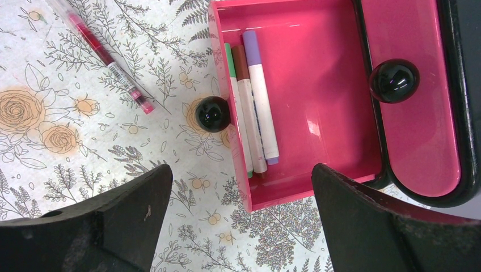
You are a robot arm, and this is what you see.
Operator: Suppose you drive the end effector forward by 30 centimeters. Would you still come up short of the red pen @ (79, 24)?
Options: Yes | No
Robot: No
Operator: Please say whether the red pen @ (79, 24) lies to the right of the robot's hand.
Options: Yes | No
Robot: No
